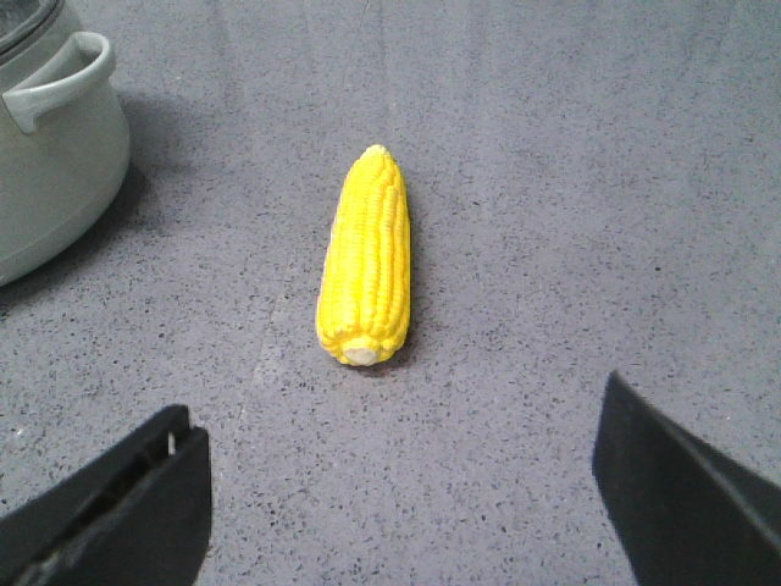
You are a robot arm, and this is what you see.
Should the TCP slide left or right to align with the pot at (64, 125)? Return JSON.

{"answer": "left"}

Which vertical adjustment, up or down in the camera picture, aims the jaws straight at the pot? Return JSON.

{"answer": "up"}

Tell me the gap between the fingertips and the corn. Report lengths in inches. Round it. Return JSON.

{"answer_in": 8}

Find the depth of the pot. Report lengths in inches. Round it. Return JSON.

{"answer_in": 14}

